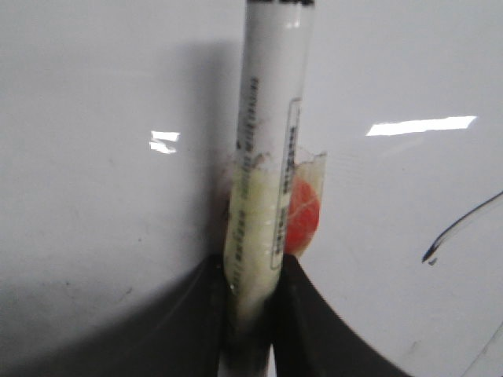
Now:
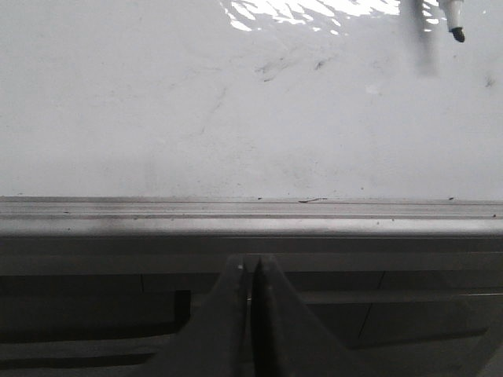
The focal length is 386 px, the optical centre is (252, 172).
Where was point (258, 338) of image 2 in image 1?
on the gripper
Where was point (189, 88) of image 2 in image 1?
out of view
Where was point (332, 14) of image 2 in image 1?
out of view
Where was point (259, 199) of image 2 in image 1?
out of view
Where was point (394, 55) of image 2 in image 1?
out of view
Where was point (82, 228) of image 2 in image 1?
out of view
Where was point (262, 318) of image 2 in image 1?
on the gripper
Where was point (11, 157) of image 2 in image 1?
out of view
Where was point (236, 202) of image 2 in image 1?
out of view
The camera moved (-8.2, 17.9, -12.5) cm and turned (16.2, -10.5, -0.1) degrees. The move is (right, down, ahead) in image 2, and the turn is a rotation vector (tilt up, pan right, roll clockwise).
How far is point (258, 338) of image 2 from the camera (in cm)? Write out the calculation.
Match in image 1: it moves with the camera, so can't triangulate
Estimated depth ≈ 9.2 cm
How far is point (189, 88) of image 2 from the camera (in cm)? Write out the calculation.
Match in image 1: out of view, so can't triangulate
Estimated depth ≈ 20.1 cm
